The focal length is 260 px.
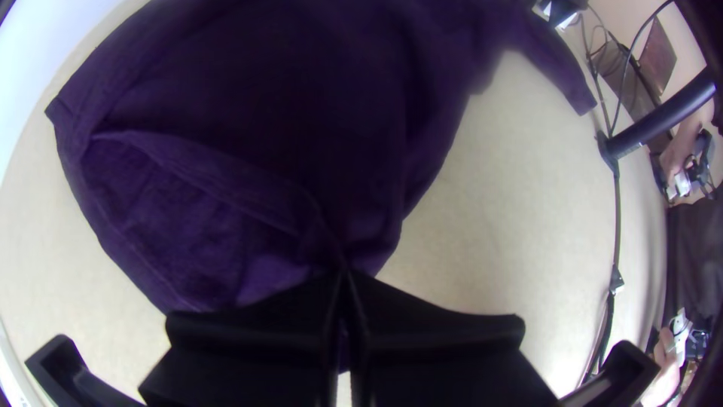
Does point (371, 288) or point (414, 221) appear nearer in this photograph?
point (371, 288)

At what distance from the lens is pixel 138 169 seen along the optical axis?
13.3 centimetres

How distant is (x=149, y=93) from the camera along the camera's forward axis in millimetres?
140

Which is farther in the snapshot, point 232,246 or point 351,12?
point 351,12

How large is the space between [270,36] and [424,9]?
0.416 ft

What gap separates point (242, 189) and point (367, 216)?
6.9 cm

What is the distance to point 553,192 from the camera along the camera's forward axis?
158 mm

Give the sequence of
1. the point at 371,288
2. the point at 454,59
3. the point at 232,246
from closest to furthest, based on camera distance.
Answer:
the point at 371,288 → the point at 232,246 → the point at 454,59

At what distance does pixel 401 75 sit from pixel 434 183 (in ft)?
0.236

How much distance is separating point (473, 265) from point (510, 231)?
0.039 m

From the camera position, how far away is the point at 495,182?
0.502 ft

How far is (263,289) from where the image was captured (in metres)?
0.122

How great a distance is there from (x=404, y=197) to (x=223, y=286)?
109 mm

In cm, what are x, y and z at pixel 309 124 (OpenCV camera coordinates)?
(-2.0, -4.8, 14.3)

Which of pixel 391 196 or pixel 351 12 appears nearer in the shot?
pixel 391 196

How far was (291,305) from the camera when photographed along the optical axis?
0.061 m

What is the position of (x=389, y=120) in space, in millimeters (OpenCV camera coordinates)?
(27, -50, 141)

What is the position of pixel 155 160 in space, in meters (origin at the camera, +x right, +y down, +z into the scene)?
(-0.122, -0.031, 0.135)

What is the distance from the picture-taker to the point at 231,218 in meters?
0.131

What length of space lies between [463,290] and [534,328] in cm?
7.2

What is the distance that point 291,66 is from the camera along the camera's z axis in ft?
0.487

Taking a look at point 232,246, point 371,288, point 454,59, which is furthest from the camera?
point 454,59

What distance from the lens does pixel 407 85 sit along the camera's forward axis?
14.7 cm
